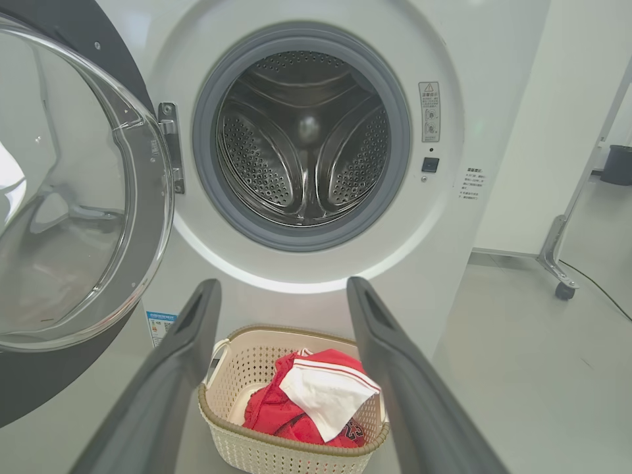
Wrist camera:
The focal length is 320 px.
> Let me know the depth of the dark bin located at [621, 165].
The dark bin located at [621, 165] has a depth from the camera of 312.1 cm.
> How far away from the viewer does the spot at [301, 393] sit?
The distance from the camera to the spot at [301, 393] is 53.9 cm.
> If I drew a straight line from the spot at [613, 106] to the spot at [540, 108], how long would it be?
The Euclidean distance from the spot at [613, 106] to the spot at [540, 108] measures 20.9 cm.
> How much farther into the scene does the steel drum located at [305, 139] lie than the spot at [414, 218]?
Relative to the spot at [414, 218], the steel drum located at [305, 139] is further back by 28.8 cm.
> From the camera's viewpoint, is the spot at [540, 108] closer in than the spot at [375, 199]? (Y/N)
N.
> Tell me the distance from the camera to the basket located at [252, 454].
The z-distance from the camera to the basket located at [252, 454] is 46.5 cm.
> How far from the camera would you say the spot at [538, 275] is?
From where the picture was taken, the spot at [538, 275] is about 145.0 cm away.
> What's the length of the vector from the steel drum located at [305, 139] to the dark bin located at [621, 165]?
The estimated distance from the dark bin located at [621, 165] to the steel drum located at [305, 139] is 361.1 cm.
